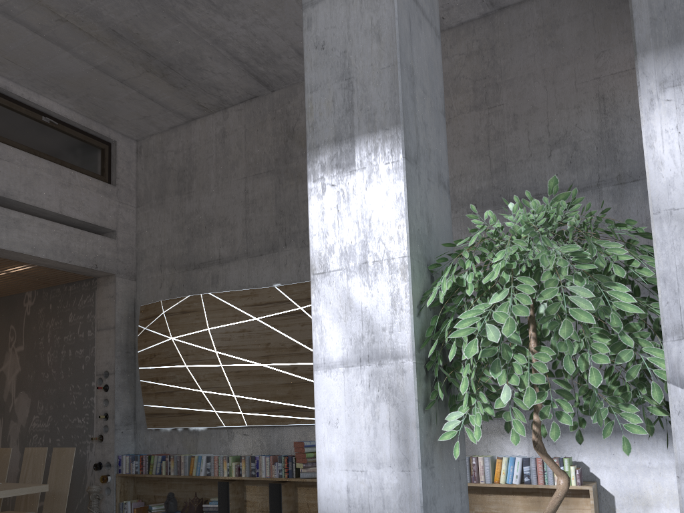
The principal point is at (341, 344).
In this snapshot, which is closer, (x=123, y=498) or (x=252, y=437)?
(x=252, y=437)

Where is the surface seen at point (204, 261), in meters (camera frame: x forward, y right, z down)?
(7.04, -1.65, -1.00)

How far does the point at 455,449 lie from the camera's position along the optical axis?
1.89 m

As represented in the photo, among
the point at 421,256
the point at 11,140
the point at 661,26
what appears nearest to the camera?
the point at 661,26

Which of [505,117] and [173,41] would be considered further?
[173,41]

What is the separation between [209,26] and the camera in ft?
18.3

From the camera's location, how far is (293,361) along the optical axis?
6.22 m

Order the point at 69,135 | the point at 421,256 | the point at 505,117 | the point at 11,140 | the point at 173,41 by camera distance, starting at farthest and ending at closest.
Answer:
the point at 69,135 → the point at 11,140 → the point at 173,41 → the point at 505,117 → the point at 421,256

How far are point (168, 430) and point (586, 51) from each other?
5.90 m

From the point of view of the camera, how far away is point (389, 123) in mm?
2099

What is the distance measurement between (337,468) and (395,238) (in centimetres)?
84

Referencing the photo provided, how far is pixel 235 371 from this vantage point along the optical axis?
6.46 metres

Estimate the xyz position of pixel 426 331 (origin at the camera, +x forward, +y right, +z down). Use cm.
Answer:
(201, 29, -4)

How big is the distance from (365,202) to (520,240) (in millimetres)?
582

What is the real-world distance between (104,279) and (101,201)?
96cm

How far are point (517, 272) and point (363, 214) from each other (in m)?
0.59

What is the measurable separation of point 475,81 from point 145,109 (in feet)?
12.8

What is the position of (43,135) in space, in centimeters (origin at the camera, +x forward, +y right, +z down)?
(672, -343, -240)

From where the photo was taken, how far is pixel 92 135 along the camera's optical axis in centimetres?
731

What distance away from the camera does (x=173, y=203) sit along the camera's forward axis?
738cm

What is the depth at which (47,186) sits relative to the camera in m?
6.59

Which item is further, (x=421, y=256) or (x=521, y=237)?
(x=421, y=256)

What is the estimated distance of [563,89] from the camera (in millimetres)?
5151
